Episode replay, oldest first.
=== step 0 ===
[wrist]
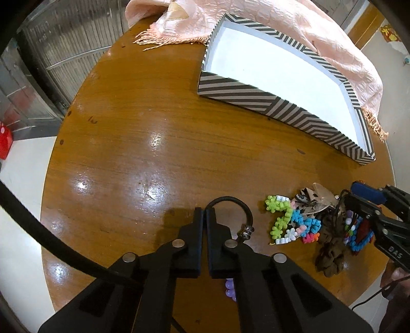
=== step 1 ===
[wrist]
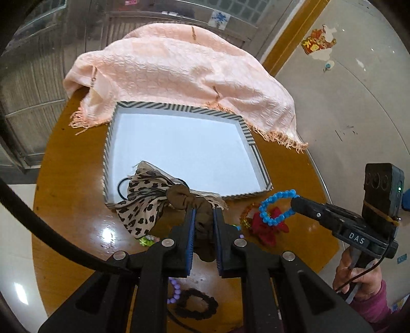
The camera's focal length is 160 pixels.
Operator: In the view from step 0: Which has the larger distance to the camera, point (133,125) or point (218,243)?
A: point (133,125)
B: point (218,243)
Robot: A
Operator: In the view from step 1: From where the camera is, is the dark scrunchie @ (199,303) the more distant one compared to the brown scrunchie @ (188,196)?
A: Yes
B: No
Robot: A
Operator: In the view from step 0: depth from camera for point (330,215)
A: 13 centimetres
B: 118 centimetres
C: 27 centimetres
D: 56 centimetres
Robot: A
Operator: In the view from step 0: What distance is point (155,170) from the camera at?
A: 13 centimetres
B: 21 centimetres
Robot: A
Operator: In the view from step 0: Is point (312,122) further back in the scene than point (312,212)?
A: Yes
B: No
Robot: A
